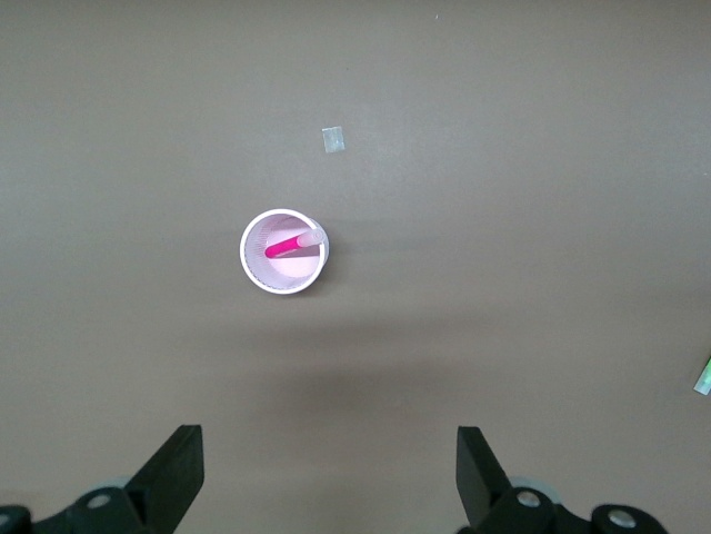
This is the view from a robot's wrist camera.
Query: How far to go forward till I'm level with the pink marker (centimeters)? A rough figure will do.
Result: ~34cm.
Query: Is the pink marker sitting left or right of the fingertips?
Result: Left.
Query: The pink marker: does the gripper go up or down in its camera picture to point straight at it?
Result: Up.
